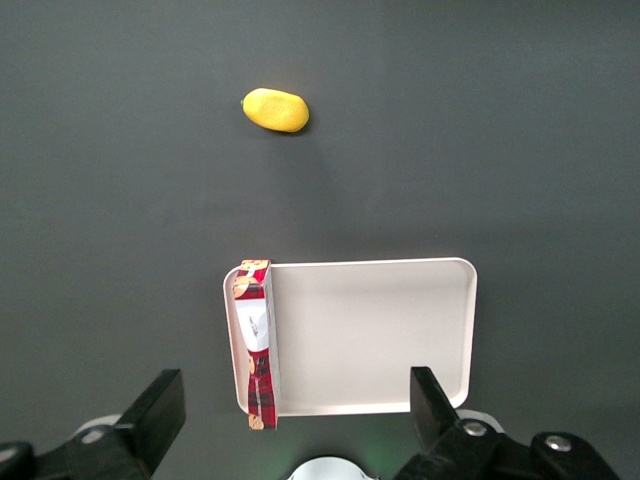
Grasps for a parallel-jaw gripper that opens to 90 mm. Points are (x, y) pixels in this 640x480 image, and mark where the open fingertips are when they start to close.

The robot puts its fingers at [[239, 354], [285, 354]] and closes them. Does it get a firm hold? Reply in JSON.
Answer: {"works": true}

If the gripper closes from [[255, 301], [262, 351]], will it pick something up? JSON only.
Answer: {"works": false, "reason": "too_narrow"}

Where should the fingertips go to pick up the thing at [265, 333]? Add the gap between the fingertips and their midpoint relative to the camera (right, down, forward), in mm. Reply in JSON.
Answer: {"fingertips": [[245, 351], [279, 349]], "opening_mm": 48, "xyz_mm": [-85, 147, 542]}

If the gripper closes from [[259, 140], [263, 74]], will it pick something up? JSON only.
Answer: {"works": true}

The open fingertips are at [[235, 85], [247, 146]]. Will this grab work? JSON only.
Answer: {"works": false, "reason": "slips"}

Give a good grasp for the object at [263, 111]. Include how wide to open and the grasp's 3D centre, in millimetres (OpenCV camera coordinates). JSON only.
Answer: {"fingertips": [[272, 137], [280, 84]], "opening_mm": 68, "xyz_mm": [-61, -176, 509]}

